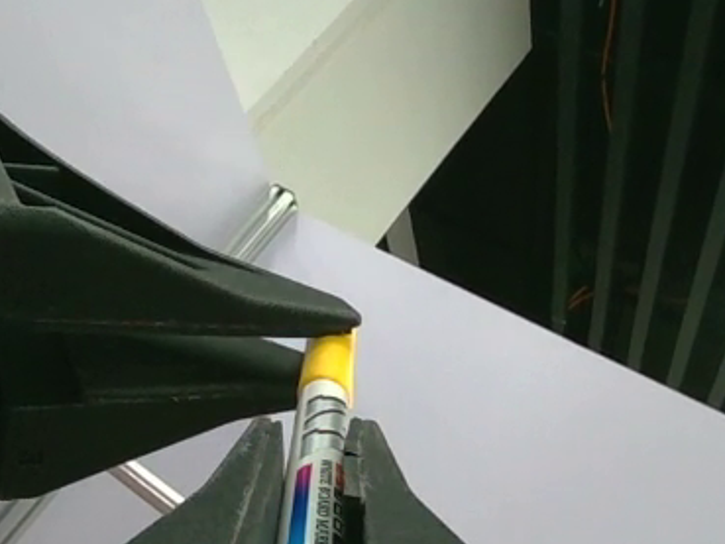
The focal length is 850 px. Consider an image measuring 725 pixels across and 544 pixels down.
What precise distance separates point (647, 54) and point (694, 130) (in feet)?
0.816

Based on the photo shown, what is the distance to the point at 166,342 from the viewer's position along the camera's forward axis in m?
0.174

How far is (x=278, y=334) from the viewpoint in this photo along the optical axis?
7.08 inches

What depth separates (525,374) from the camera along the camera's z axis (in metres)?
0.871

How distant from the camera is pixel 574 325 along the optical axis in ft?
10.422

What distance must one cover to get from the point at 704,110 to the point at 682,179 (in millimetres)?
248

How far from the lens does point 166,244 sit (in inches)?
7.49

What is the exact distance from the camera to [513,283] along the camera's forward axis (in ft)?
10.284

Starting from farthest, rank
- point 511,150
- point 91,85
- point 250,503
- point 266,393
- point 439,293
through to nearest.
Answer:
point 511,150 > point 439,293 > point 91,85 > point 266,393 > point 250,503

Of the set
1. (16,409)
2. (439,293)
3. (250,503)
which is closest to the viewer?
(250,503)

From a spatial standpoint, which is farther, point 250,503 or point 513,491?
point 513,491

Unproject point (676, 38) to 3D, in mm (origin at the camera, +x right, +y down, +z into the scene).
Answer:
(707, -523, 1942)

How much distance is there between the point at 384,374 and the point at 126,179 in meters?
0.328

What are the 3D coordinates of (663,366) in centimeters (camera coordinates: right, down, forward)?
(107.7, 34.1, 302.5)

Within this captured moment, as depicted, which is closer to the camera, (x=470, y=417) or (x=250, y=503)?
(x=250, y=503)

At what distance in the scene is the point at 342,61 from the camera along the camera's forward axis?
4.882ft

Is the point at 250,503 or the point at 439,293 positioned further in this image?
the point at 439,293

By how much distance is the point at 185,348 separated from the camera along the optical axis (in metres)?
0.177

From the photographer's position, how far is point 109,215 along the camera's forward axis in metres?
0.197

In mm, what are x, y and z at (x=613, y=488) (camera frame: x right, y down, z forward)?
(237, 205, 789)

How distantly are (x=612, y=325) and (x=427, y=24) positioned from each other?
5.534 ft

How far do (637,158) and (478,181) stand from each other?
0.609 meters

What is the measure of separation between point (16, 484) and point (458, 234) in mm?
2993
